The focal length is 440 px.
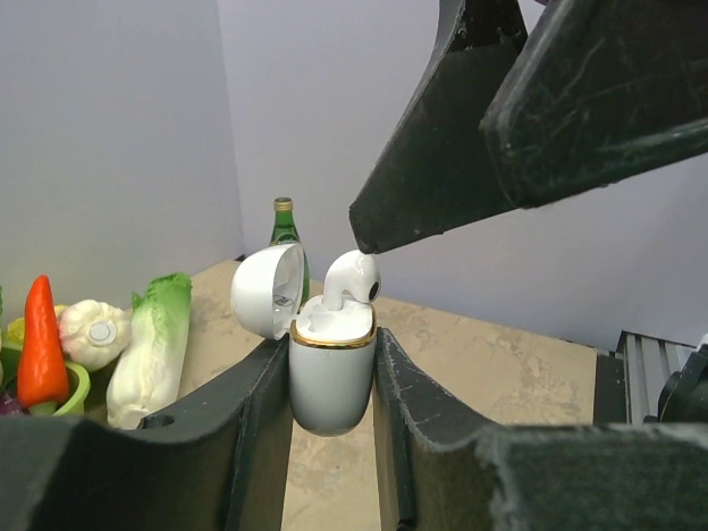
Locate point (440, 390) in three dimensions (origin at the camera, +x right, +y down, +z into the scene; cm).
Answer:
(1.8, 2.6, 9.2)

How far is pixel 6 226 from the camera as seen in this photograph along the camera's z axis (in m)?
0.56

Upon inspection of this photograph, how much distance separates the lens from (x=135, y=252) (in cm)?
72.7

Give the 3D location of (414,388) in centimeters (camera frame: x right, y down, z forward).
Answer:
(1.3, 2.6, 9.3)

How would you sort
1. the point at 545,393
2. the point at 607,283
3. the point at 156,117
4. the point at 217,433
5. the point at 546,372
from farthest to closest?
the point at 156,117
the point at 607,283
the point at 546,372
the point at 545,393
the point at 217,433

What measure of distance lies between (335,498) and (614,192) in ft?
1.71

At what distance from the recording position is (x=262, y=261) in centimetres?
11.8

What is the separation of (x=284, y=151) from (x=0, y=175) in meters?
0.43

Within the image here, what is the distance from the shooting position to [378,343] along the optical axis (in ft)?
0.42

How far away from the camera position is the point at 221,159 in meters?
0.86

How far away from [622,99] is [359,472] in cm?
44.2

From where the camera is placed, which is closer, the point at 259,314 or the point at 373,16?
the point at 259,314

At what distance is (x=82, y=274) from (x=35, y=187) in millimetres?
138

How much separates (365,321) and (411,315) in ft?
2.01

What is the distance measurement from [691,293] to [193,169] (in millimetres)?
810

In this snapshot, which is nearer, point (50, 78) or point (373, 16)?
point (50, 78)

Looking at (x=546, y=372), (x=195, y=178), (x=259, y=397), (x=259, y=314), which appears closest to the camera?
(x=259, y=397)

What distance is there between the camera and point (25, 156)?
0.56 meters

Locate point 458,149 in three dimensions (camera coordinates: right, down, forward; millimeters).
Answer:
(29, -32, 122)

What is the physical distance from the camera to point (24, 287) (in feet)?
1.93

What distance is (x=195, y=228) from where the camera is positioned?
834mm

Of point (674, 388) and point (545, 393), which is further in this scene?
point (545, 393)

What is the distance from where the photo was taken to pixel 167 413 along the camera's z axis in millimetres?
80
